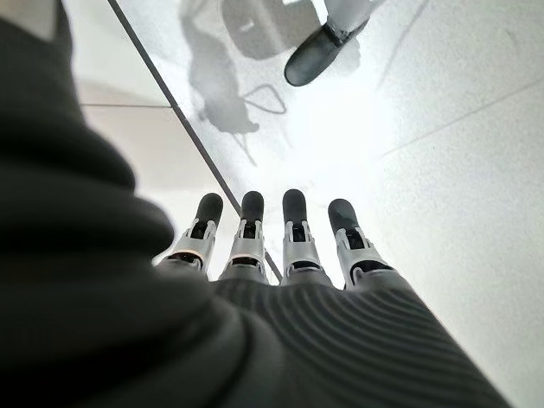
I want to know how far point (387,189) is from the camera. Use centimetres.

54.8 centimetres.

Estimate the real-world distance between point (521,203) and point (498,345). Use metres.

0.344 metres.

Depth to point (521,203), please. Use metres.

0.529 metres.

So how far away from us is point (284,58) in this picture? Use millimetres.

489 millimetres.

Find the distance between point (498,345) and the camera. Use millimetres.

622 millimetres.

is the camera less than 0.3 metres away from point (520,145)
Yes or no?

No.

